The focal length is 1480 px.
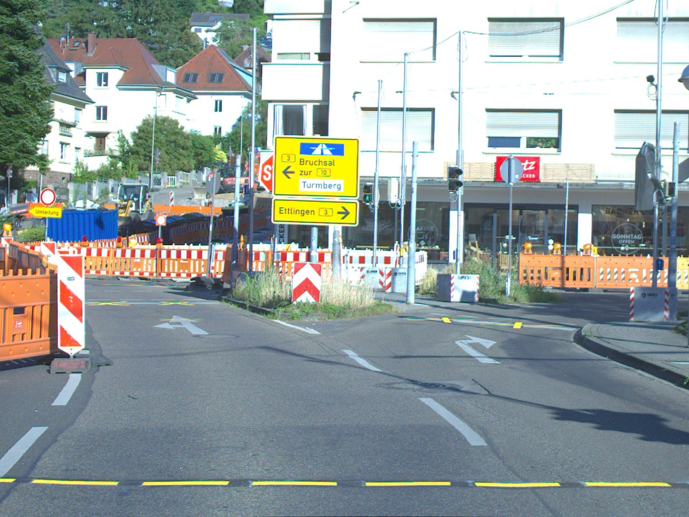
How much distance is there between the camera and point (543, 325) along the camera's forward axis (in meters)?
25.8

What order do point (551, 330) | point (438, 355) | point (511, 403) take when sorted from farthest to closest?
point (551, 330)
point (438, 355)
point (511, 403)

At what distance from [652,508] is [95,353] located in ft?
37.0

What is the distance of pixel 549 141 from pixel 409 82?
5.08 meters

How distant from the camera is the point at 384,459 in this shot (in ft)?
33.2

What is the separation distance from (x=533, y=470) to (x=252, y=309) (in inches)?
787

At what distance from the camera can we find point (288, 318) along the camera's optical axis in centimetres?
2642

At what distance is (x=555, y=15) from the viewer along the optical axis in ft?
159

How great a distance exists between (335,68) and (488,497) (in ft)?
139

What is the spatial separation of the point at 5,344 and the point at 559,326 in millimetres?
12492

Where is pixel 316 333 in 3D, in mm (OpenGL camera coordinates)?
(-427, -1133, -22355)

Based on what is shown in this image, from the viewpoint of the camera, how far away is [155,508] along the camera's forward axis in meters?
8.32

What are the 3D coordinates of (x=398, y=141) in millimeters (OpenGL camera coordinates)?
(1799, 3906, -49649)

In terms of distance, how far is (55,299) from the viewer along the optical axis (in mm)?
16650

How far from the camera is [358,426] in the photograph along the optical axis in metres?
11.7

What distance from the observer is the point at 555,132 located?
159 feet

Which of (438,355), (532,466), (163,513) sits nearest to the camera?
(163,513)

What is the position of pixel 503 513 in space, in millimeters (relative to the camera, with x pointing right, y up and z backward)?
(891, -1415, -8245)

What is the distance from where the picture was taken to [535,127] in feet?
160

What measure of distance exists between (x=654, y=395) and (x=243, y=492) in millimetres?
6894

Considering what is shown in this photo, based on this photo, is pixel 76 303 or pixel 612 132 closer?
pixel 76 303

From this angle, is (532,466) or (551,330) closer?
(532,466)
